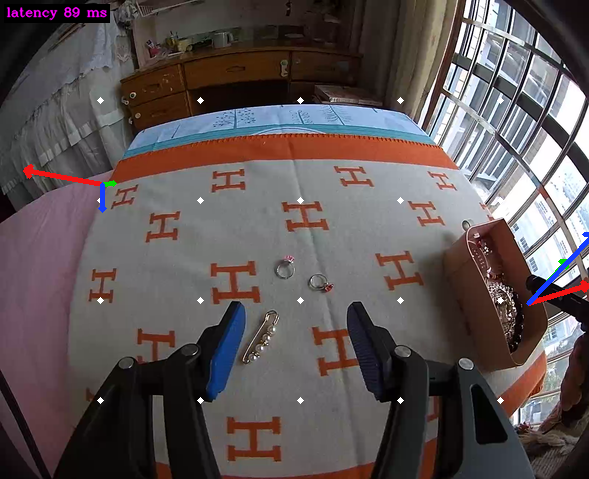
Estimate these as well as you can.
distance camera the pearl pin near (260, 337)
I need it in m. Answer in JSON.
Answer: {"result_m": 0.185}
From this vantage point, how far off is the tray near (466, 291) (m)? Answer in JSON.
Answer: {"result_m": 0.194}
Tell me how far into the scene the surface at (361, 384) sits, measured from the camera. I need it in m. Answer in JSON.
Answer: {"result_m": 0.165}
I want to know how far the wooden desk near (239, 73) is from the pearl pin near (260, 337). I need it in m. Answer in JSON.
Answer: {"result_m": 1.080}
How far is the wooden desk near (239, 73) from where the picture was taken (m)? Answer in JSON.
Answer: {"result_m": 0.780}
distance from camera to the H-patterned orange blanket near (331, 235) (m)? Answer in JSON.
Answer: {"result_m": 0.244}
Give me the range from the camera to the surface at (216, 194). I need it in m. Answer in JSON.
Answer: {"result_m": 0.272}
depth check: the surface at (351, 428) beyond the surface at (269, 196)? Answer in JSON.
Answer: {"result": false}
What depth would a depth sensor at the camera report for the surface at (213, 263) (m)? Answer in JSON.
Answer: {"result_m": 0.221}
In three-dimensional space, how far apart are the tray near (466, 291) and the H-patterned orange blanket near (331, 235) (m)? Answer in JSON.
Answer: {"result_m": 0.169}
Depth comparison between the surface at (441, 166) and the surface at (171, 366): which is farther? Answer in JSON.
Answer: {"result": "surface at (441, 166)"}
